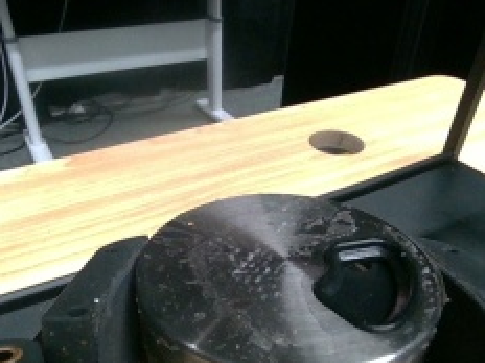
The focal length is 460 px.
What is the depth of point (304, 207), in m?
0.09
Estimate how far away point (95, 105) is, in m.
1.93
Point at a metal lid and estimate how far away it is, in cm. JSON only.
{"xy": [289, 291], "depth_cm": 6.9}
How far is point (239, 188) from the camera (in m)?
0.34
